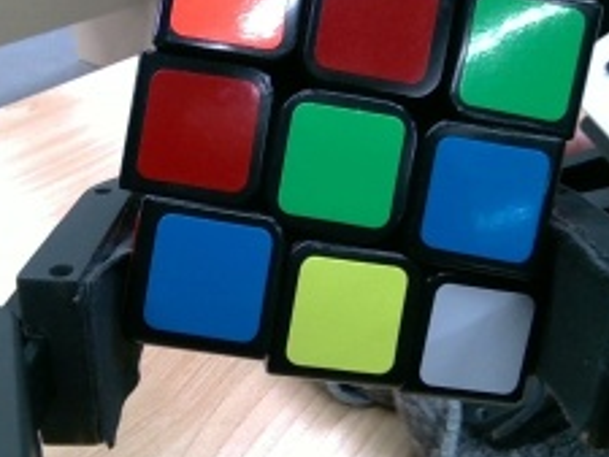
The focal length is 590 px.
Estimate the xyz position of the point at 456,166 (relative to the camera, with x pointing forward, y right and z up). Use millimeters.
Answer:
(82, 21, 9)

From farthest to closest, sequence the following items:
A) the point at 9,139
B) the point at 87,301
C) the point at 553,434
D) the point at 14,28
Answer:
the point at 14,28 → the point at 9,139 → the point at 553,434 → the point at 87,301

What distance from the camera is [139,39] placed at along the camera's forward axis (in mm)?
1963

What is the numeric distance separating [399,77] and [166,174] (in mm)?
35

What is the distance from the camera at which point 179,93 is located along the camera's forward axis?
3.15 inches

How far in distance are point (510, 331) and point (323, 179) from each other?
1.36 inches

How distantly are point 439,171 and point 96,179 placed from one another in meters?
0.33

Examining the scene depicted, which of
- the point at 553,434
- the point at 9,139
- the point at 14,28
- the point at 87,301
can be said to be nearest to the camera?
the point at 87,301

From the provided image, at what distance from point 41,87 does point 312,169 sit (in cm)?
220.6

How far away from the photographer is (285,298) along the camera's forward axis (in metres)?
0.08

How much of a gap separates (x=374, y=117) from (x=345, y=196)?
0.01 metres

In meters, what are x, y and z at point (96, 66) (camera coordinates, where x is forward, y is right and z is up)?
(2.183, -0.802, 0.625)

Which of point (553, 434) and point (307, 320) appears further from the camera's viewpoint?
point (553, 434)

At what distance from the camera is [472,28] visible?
0.08m

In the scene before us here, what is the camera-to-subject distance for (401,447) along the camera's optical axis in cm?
22.4

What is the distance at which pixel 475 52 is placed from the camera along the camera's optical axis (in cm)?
8.2

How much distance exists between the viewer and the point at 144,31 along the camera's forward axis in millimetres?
1922

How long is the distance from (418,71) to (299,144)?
1.9 centimetres

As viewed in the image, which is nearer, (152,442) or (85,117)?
(152,442)

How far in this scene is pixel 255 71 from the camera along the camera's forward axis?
8.0cm

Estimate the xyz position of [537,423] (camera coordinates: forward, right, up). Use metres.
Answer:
(0.205, 0.078, -0.065)

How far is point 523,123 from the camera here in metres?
0.08

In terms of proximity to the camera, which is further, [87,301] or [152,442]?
[152,442]
